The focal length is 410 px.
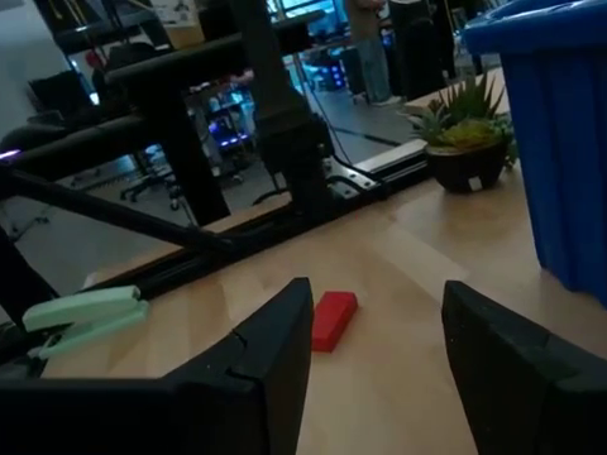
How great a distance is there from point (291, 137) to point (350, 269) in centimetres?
18.2

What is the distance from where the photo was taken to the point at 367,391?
283 millimetres

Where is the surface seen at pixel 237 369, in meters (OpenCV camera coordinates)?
(-0.010, 0.021, 0.062)

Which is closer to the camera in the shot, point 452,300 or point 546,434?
point 546,434

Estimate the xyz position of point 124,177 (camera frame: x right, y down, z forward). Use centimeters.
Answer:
(-176.7, -49.6, 419.7)

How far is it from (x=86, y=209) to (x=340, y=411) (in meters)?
0.355

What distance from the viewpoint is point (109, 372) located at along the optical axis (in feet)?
1.337

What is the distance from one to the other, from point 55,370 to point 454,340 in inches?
18.64

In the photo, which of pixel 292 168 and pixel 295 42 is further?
pixel 295 42

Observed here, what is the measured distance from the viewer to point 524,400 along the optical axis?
0.209 ft

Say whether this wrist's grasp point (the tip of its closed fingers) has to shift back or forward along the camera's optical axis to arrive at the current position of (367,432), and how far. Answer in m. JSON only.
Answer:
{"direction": "forward", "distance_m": 0.146}

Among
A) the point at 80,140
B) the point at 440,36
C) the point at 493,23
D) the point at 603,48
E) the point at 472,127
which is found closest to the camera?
the point at 603,48

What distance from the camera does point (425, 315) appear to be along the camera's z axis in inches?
13.03

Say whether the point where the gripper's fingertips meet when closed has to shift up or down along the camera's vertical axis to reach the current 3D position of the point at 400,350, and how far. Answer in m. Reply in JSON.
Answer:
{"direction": "down", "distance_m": 0.075}

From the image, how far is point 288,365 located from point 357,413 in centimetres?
21.8

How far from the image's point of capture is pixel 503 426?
0.070m

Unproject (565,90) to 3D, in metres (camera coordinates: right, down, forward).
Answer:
(0.147, -0.077, 0.219)

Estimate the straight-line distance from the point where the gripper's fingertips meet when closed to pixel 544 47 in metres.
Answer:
0.183

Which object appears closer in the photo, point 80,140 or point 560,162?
point 560,162

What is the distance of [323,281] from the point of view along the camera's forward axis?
1.411 feet

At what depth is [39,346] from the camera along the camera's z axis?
0.483 metres

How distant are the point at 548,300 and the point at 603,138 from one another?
0.454 feet

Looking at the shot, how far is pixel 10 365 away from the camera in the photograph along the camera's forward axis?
480mm

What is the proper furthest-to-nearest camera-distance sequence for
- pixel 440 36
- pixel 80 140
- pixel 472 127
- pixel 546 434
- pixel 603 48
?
pixel 440 36
pixel 80 140
pixel 472 127
pixel 603 48
pixel 546 434

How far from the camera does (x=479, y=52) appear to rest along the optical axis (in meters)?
0.241

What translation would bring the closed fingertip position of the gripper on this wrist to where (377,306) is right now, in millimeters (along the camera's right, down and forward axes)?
(48, 51, 254)

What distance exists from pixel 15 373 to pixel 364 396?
0.400 m
